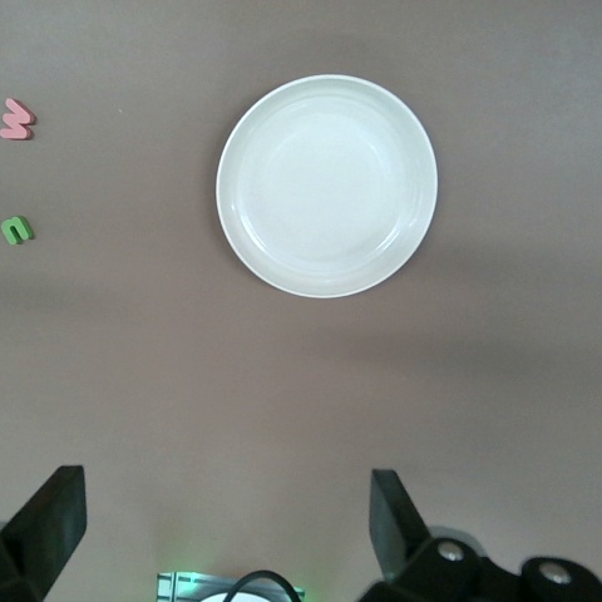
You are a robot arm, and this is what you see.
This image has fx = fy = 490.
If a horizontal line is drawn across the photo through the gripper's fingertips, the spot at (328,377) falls above it.
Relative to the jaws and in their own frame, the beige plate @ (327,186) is 7.3 centimetres to the right, 13.4 centimetres up and 30.6 centimetres forward.
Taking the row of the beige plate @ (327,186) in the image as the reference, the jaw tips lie below it.
